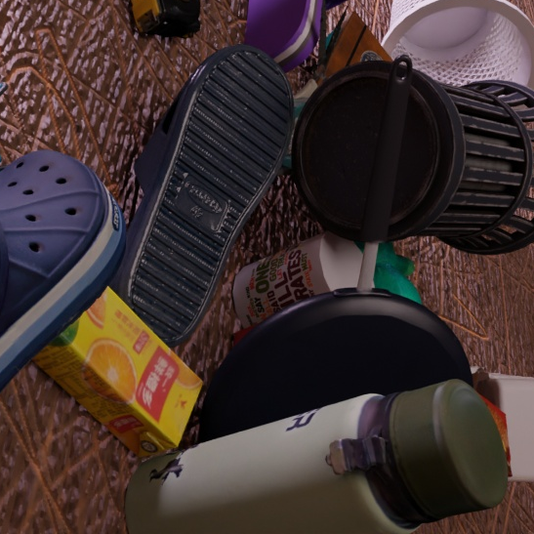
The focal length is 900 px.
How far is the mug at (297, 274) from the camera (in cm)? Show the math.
Edges: (233, 300), (362, 252)
Actual size across the line of sight ≈ 11.4 cm
Size in the image = √((362 − 233)² + (300 − 252)²) = 138 px
Depth = focal length × actual size ÷ size in the image = 900 × 11.4 ÷ 138 = 74.3 cm
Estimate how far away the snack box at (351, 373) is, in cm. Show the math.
Edges: (228, 373), (508, 431)
Actual size across the line of sight ≈ 23.1 cm
Size in the image = √((508 − 228)² + (431 − 373)²) = 286 px
Depth = focal length × actual size ÷ size in the image = 900 × 23.1 ÷ 286 = 72.7 cm
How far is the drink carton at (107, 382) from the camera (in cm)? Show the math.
Edges: (68, 325), (181, 440)
Actual size across the line of sight ≈ 10.3 cm
Size in the image = √((181 − 68)² + (440 − 325)²) = 161 px
Depth = focal length × actual size ÷ size in the image = 900 × 10.3 ÷ 161 = 57.6 cm
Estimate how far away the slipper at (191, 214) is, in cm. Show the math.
Edges: (264, 52), (132, 308)
Actual size across the line of sight ≈ 22.2 cm
Size in the image = √((264 − 132)² + (308 − 52)²) = 288 px
Depth = focal length × actual size ÷ size in the image = 900 × 22.2 ÷ 288 = 69.4 cm
